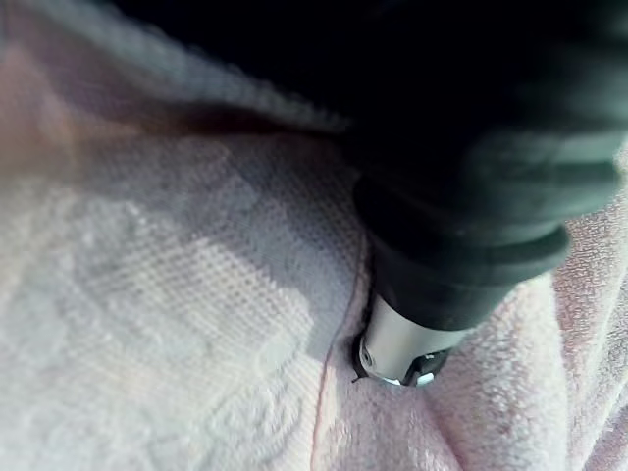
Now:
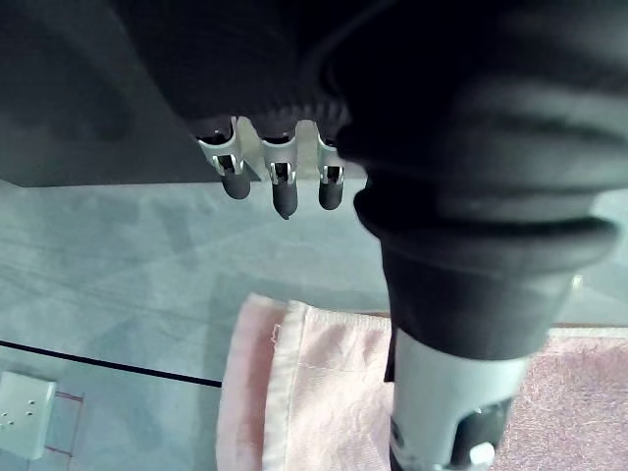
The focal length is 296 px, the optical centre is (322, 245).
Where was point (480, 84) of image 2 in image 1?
on the gripper
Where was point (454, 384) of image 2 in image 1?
moved
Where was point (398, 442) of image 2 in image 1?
on the gripper
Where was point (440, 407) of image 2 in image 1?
moved
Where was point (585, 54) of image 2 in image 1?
on the gripper
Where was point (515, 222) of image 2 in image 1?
on the gripper
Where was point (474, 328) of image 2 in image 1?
on the gripper
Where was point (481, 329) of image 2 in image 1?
on the gripper
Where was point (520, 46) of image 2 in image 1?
on the gripper
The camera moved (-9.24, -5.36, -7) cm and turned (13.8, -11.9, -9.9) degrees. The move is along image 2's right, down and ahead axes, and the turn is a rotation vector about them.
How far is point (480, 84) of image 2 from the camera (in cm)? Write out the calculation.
In image 1: it moves with the camera, so can't triangulate
Estimated depth ≈ 4.4 cm
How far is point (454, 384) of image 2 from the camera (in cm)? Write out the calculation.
In image 1: it moved, so can't triangulate
Estimated depth ≈ 6.8 cm
